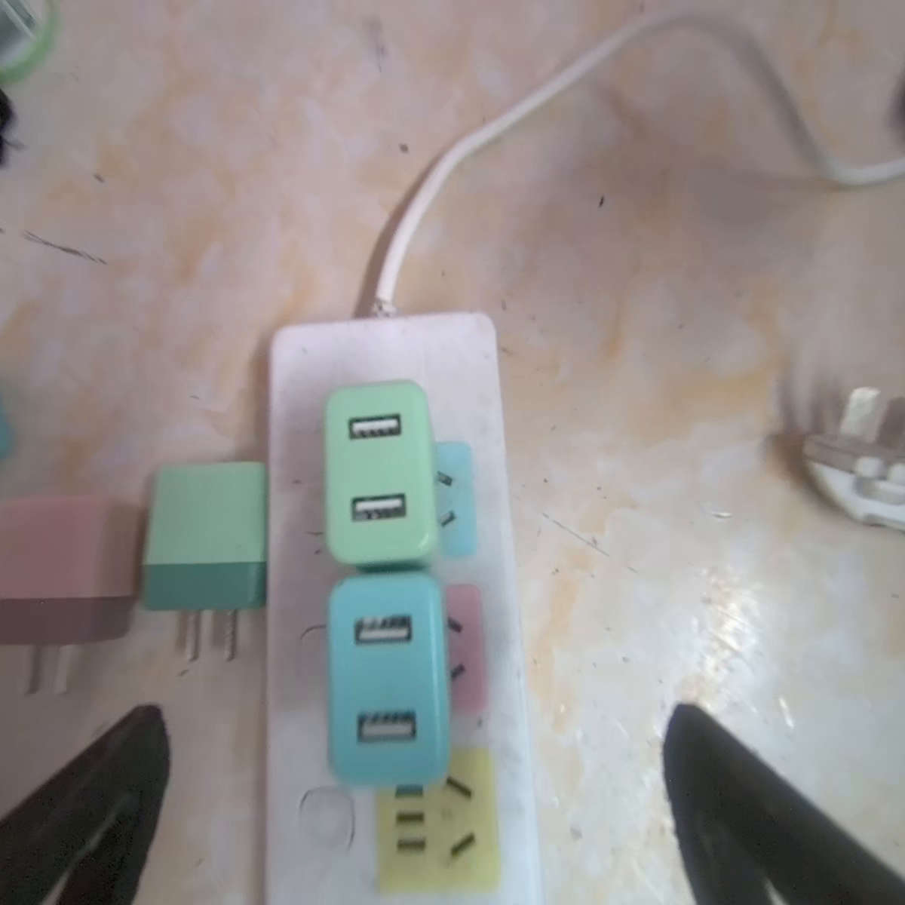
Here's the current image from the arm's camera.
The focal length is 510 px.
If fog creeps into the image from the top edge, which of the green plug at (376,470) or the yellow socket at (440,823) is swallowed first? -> the green plug
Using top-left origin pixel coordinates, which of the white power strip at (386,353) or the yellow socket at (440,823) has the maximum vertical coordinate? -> the yellow socket
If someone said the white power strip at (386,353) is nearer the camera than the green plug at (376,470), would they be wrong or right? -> wrong
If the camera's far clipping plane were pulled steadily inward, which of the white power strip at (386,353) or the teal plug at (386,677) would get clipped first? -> the white power strip
